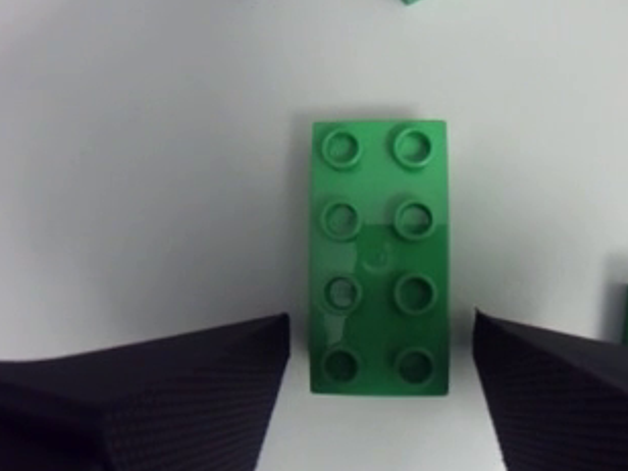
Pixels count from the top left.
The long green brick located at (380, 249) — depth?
10.1 centimeters.

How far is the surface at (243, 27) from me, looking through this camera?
13.4 centimeters.

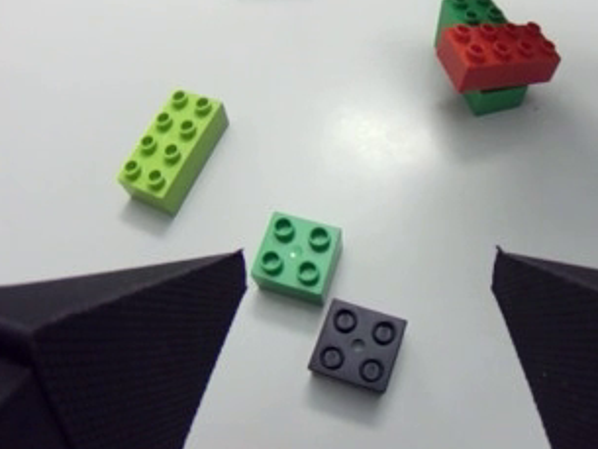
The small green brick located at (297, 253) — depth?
18.8 centimeters.

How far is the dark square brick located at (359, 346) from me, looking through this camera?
17.1 centimeters.

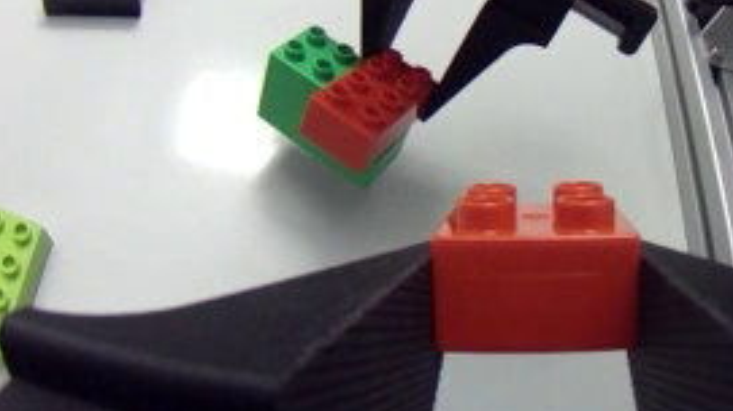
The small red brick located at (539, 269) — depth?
8.9 centimeters.

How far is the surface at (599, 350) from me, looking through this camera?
9.3 centimeters.

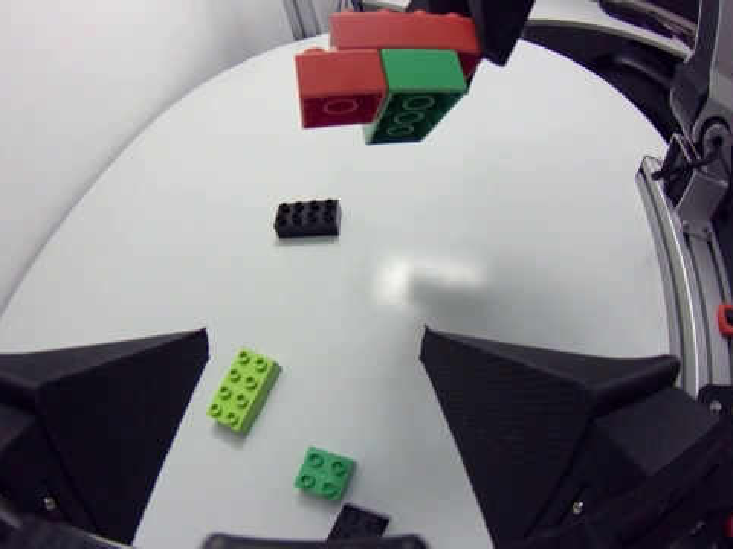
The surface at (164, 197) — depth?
42.1 centimeters.

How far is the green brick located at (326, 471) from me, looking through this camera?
20.1 centimeters.

